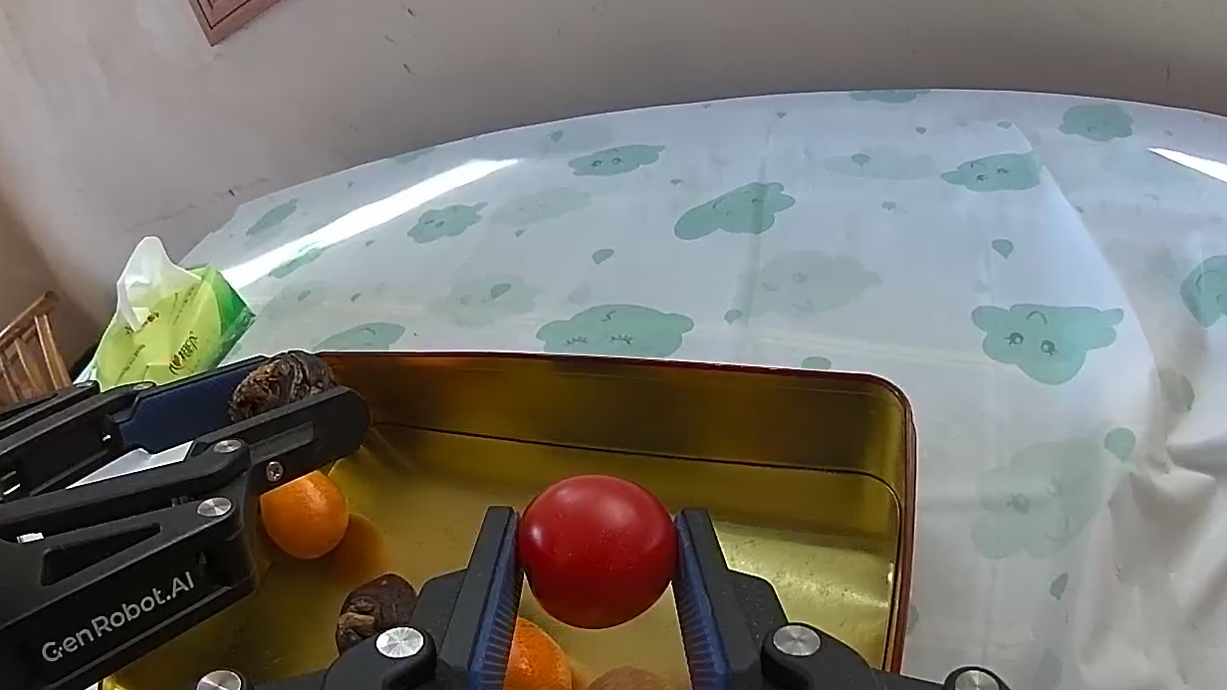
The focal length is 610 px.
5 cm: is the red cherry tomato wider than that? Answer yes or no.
No.
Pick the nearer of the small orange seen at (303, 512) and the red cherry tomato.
The red cherry tomato.
